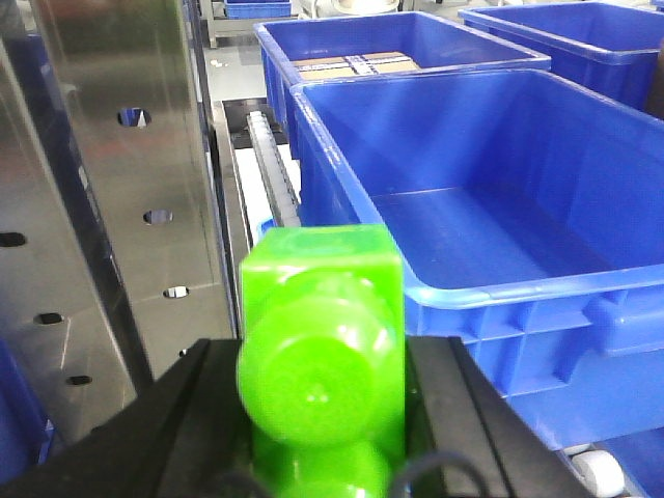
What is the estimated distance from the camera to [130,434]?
0.262 feet

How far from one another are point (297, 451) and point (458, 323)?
0.190 m

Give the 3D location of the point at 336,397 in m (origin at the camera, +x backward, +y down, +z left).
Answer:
(-0.088, 0.029, -0.003)

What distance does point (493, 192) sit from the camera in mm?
689

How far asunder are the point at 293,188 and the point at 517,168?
0.990 feet

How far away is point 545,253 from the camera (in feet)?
1.861

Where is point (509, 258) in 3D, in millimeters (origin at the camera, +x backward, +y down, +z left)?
(-563, 35, -212)

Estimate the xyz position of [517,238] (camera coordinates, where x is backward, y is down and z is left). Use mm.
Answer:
(-598, 13, -233)

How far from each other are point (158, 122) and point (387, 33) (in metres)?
0.922

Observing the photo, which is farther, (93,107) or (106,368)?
(106,368)

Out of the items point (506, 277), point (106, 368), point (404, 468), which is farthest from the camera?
point (506, 277)

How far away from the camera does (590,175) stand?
56.0cm

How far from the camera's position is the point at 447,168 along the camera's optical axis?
68.8 cm

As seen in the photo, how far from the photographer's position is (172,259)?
9.85 inches

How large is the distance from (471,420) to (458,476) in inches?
0.51

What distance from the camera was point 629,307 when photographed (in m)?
0.275

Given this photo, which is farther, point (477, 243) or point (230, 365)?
point (477, 243)

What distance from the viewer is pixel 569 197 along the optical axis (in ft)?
1.969

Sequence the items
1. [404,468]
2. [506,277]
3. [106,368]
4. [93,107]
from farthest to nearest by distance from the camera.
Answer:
[506,277], [106,368], [93,107], [404,468]

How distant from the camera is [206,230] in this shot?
0.245 meters

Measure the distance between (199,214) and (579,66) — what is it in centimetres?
62.7

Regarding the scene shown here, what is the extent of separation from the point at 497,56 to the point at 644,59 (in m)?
0.180

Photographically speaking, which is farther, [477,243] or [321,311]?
[477,243]
